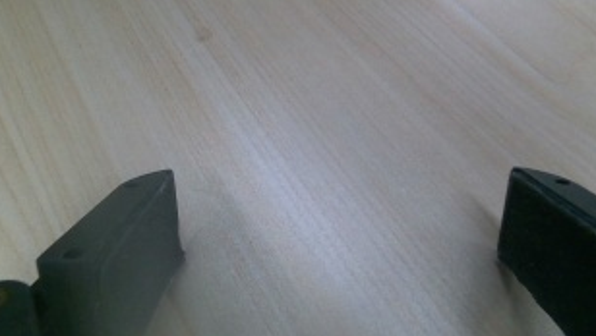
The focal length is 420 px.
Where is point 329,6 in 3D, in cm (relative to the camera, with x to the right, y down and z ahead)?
(1.1, -5.6, 14.4)

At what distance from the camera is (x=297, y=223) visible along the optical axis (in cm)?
10.6

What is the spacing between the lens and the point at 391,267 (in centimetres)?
9.9

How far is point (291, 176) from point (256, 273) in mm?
27

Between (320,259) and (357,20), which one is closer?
(320,259)

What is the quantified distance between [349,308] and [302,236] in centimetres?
2.0

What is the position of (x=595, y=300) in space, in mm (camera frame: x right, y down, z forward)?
(44, 20, 62)

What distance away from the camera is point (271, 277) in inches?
3.90

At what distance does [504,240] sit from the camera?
98 millimetres

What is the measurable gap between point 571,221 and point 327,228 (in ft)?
0.175

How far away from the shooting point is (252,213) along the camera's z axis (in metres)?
0.107

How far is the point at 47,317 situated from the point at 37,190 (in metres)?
0.068

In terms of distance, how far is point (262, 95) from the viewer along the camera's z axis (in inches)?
4.95

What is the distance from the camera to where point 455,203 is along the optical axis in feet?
0.351

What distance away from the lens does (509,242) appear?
9.4 cm

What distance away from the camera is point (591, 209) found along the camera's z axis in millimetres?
66

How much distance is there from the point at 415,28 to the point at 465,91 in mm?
30

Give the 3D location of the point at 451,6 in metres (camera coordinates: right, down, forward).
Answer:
(0.053, -0.055, 0.143)

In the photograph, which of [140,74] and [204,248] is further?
[140,74]

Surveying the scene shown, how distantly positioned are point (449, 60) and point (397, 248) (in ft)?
0.213

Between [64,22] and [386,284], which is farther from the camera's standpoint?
[64,22]
